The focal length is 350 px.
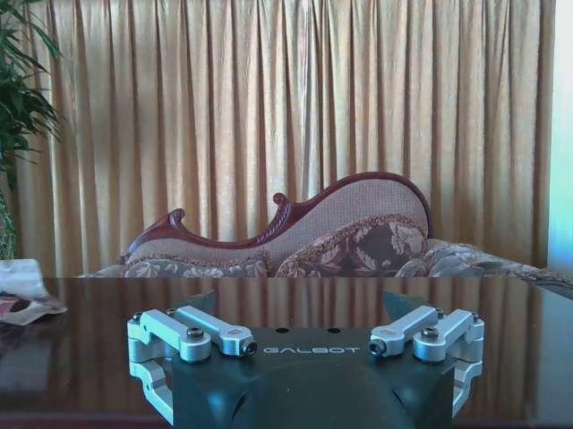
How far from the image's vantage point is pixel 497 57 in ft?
7.720

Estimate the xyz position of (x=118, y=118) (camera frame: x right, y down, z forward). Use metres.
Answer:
(-1.141, -0.684, 2.416)

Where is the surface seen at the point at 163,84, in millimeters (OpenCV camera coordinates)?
(-823, -912, 2398)

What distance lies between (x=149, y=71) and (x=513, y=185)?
2618 mm

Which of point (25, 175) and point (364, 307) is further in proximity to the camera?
point (25, 175)

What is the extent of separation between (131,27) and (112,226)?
138.5 cm

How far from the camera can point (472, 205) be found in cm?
239.2

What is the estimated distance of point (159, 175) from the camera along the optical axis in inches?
96.59

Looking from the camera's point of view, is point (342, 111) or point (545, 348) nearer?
point (545, 348)

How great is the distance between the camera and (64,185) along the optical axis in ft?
8.056

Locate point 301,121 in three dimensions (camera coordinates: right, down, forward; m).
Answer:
(0.124, -0.643, 2.374)

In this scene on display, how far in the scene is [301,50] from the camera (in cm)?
233.9

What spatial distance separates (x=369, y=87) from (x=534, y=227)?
1469 millimetres

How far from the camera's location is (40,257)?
244.7cm

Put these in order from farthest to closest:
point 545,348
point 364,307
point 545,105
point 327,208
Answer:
point 545,105 → point 327,208 → point 364,307 → point 545,348

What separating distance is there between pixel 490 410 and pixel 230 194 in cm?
220.6

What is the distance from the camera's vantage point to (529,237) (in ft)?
7.751

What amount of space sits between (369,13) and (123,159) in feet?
6.455

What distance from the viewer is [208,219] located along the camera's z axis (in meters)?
2.435

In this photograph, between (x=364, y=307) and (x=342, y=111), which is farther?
(x=342, y=111)

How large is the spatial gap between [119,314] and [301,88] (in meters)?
2.135

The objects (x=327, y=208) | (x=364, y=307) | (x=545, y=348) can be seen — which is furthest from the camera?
(x=327, y=208)

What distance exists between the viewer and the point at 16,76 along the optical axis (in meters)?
1.867
